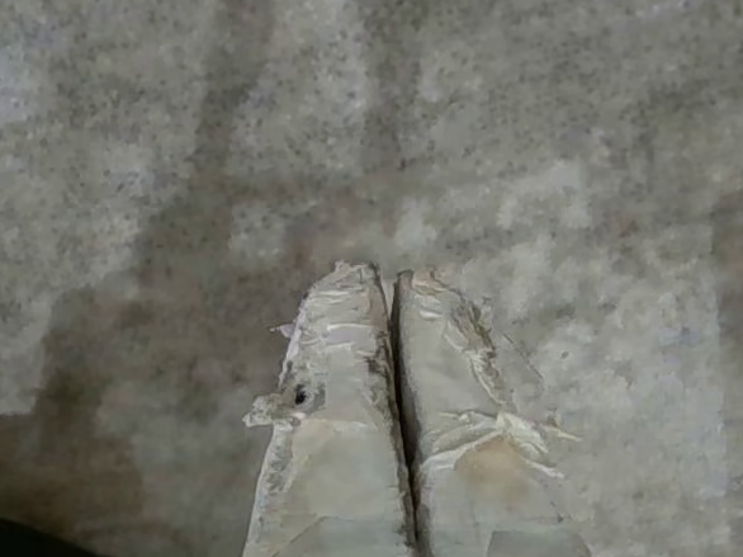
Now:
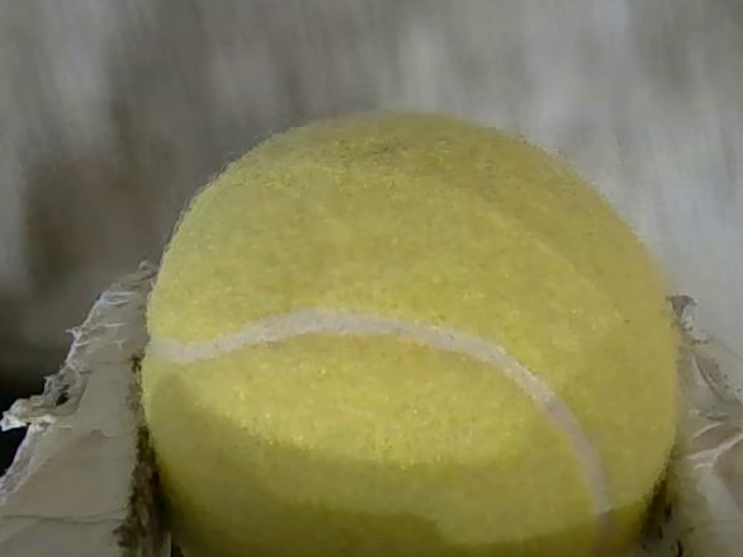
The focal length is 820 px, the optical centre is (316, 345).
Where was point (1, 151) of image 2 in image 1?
[31, 288]
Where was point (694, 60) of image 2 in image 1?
[648, 247]
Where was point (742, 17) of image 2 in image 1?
[685, 213]
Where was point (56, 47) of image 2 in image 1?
[98, 199]
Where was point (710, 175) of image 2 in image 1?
[672, 353]
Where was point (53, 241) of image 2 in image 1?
[62, 378]
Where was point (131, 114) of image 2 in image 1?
[154, 262]
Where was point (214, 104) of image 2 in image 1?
[229, 258]
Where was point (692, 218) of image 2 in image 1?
[659, 394]
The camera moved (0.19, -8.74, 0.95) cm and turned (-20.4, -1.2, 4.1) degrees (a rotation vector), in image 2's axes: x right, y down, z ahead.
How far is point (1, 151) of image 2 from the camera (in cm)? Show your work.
Match in image 1: (31, 288)
Lens distortion: small
Corrected for the turn = (31, 288) rotated by (20.4, 1.2, -4.1) degrees = (11, -2)
Parallax in y = -2 - 151 = -153 px
Pixels from centre = -2 - 345 = -347 px
Depth = (focal length · move down - pixels from centre · move ahead) / parallax = (820 · (-8.74) - (-347) · 0.95) / (-153) = (-7166.8 - (-329.65)) / (-153) = -6837.15 / (-153) = 44.7 cm
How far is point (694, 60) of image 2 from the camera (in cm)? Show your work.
Match in image 1: (648, 247)
Lens distortion: small
Corrected for the turn = (648, 247) rotated by (20.4, 1.2, -4.1) degrees = (690, -108)
Parallax in y = -108 - 60 = -168 px
Pixels from centre = -108 - 345 = -453 px
Depth = (focal length · move down - pixels from centre · move ahead) / parallax = (820 · (-8.74) - (-453) · 0.95) / (-168) = (-7166.8 - (-430.35)) / (-168) = -6736.45 / (-168) = 40.1 cm
